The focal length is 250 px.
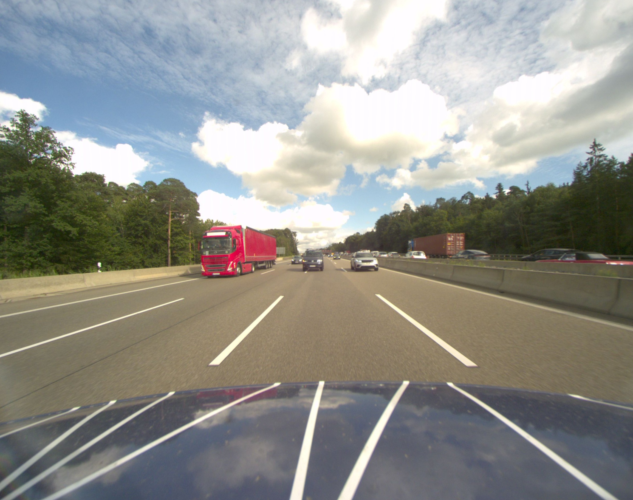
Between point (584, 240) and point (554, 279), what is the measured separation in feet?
203

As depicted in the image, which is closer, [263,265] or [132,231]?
[263,265]

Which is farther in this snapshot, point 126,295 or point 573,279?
point 126,295

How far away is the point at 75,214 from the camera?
107ft

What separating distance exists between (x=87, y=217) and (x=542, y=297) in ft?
149

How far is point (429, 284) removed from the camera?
40.0ft

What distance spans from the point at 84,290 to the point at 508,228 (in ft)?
256

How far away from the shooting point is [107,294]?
1211 centimetres

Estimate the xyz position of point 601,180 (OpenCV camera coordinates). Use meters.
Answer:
(50.53, -12.22, 43.40)

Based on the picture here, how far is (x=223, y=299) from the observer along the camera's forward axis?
9893mm

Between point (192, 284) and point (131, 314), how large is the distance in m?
7.97

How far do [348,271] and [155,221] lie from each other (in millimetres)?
54556

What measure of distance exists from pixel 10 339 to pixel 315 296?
7869mm

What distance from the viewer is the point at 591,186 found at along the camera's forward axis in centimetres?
4356

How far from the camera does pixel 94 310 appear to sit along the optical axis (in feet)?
28.0

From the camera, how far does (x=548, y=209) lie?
5185 cm

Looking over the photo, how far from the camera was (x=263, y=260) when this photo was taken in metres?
26.5

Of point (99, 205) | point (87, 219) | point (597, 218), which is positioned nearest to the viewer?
point (87, 219)

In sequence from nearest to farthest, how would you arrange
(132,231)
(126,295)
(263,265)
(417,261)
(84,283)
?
(126,295)
(84,283)
(417,261)
(263,265)
(132,231)

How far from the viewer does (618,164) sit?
144 ft

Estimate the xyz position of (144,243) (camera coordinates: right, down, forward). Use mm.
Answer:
(-37490, -1360, 55368)

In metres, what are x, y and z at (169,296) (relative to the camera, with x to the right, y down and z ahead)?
(-6.43, 2.05, 11.03)

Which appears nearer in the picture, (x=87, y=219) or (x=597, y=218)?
(x=87, y=219)
